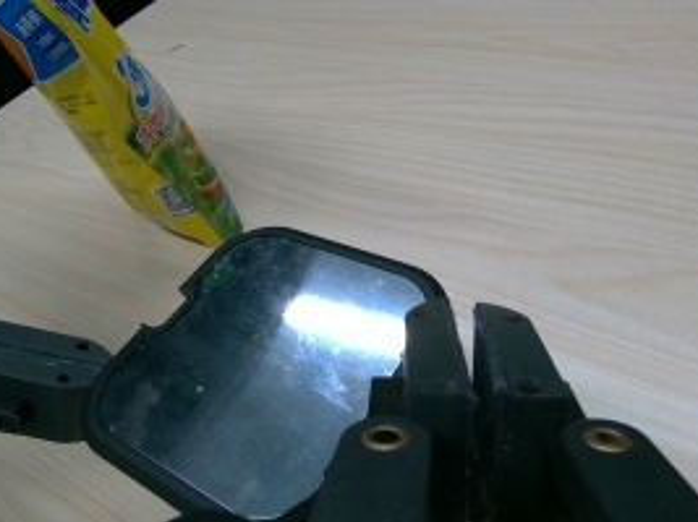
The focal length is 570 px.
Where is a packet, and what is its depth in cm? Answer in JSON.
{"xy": [69, 48], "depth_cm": 21.2}
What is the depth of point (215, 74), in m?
0.430
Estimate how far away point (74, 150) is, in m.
0.403
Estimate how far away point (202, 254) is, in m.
0.300
